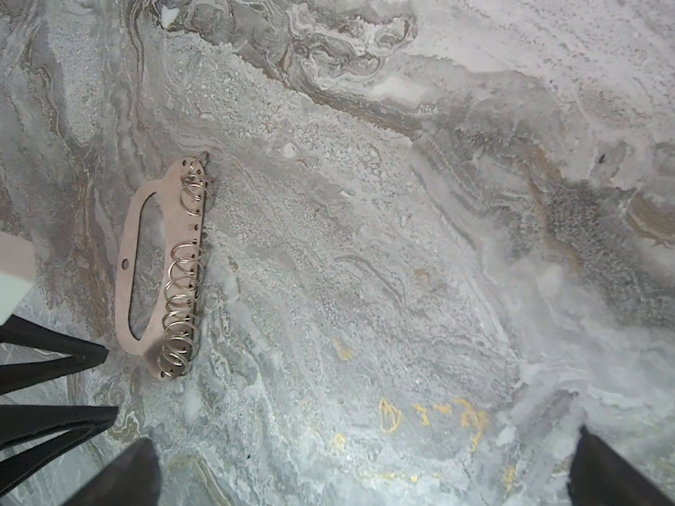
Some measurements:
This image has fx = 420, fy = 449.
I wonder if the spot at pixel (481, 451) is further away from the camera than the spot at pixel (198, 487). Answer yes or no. no
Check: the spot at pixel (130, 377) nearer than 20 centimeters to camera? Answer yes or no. no
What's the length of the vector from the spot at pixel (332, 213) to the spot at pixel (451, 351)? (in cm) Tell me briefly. roughly 10.4 centimeters
